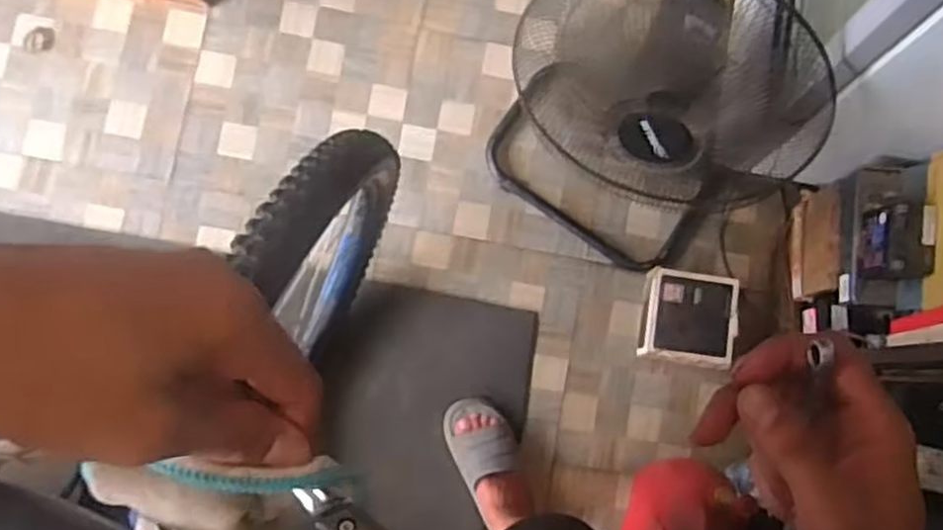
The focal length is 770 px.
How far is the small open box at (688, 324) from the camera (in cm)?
149.8
